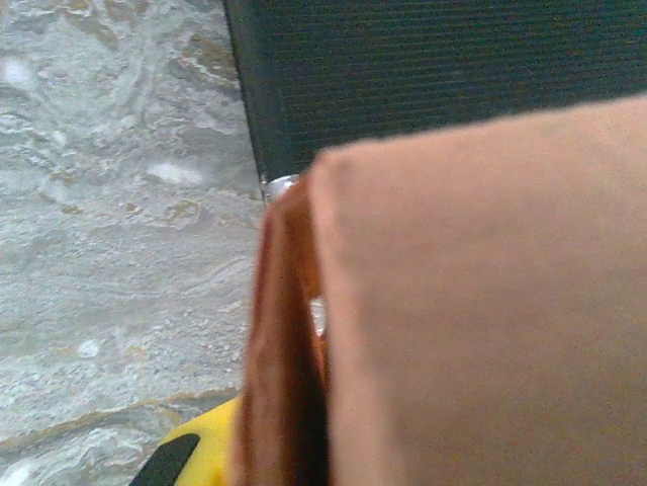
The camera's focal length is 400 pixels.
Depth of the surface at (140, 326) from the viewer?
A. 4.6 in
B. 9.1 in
B. 9.1 in
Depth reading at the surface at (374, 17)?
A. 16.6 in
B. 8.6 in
B. 8.6 in
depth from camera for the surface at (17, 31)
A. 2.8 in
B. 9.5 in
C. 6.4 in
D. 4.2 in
B. 9.5 in
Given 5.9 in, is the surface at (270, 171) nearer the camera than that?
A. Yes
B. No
B. No
